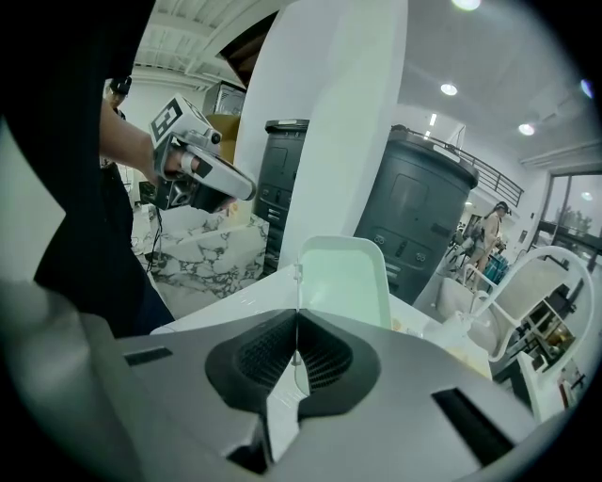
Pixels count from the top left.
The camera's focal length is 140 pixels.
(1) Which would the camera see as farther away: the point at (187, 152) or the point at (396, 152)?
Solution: the point at (396, 152)
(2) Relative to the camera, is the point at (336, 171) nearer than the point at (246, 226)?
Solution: yes
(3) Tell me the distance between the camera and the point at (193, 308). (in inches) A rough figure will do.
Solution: 17 inches
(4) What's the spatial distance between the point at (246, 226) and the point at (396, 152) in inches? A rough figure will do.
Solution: 28 inches
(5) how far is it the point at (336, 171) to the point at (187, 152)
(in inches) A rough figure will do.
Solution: 14 inches
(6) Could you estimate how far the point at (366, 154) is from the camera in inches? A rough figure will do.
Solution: 13 inches
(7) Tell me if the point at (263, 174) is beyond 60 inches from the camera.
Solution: no
